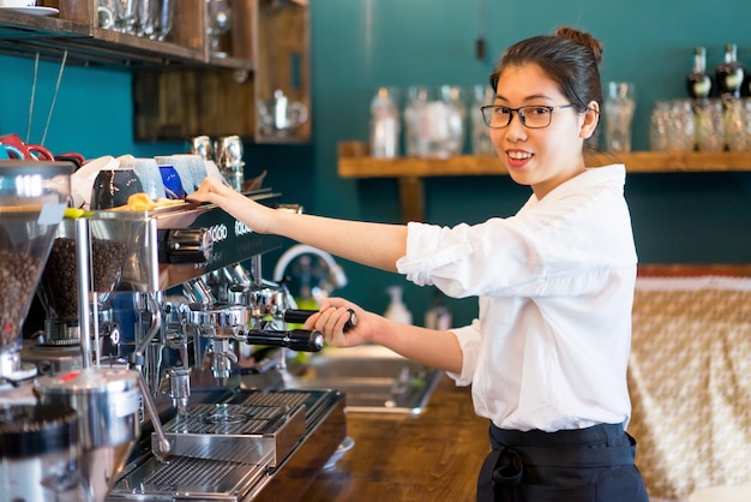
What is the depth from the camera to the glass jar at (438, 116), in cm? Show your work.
Opposite edges: (443, 85), (443, 157)
Real size across the line of sight: about 22.8 cm
Apparent size = 157 - 85 = 72 px
Focal length: about 1040 px
Distance from the camera = focal length * real size / apparent size = 1040 * 22.8 / 72 = 329.3 cm
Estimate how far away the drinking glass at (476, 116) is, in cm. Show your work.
Opposite edges: (481, 84), (482, 154)
Real size across the line of sight: about 21.8 cm
Apparent size = sqrt((482 - 481)^2 + (154 - 84)^2) = 70 px
Distance from the camera = focal length * real size / apparent size = 1040 * 21.8 / 70 = 323.9 cm
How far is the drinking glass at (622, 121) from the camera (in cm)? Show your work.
Opposite edges: (622, 82), (616, 152)
Real size across the line of sight: about 21.3 cm
Apparent size = sqrt((622 - 616)^2 + (152 - 82)^2) = 70 px
Distance from the camera = focal length * real size / apparent size = 1040 * 21.3 / 70 = 316.5 cm
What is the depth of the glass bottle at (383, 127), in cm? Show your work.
Opposite edges: (385, 87), (385, 158)
Real size across the line of sight: about 22.7 cm
Apparent size = 158 - 87 = 71 px
Distance from the camera = focal length * real size / apparent size = 1040 * 22.7 / 71 = 332.5 cm
